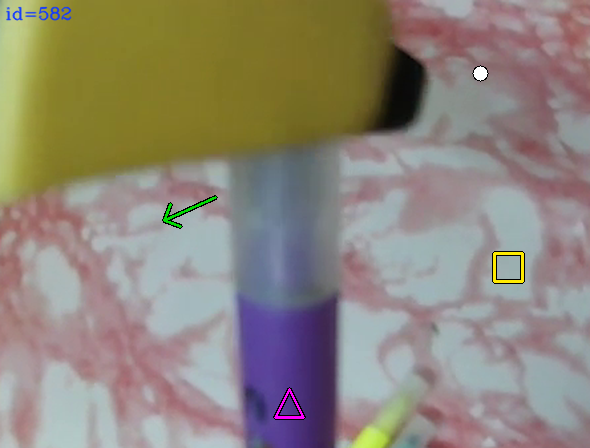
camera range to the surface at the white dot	39 centimeters.
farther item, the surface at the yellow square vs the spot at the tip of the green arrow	The spot at the tip of the green arrow.
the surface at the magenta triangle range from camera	7 centimeters.
